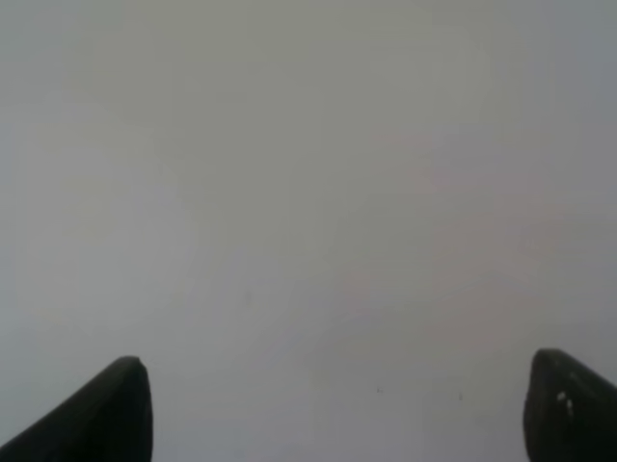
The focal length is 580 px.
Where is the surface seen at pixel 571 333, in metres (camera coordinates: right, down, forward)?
(0.167, 0.064, 0.384)

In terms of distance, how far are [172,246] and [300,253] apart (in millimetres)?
83

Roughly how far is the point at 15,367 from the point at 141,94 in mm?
191

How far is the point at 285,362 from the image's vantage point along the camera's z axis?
1.236ft

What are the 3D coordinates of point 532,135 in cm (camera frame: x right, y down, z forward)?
(14.6, -6.6, 39.2)

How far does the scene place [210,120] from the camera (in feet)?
1.273

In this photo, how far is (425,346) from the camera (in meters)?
0.380

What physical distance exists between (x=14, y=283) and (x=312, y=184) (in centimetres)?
20.0

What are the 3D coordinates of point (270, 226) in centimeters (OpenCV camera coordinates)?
(-2.8, -0.5, 38.3)

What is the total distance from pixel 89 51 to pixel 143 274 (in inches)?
6.00

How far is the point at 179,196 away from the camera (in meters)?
0.383

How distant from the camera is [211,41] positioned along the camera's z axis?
39.3cm

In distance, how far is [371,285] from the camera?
38.1 cm

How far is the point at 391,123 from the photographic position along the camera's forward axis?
0.391m

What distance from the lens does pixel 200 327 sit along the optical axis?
37.7 centimetres

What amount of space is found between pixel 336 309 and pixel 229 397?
8.8cm

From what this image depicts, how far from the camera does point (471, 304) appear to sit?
1.251ft

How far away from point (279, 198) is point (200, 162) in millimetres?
57
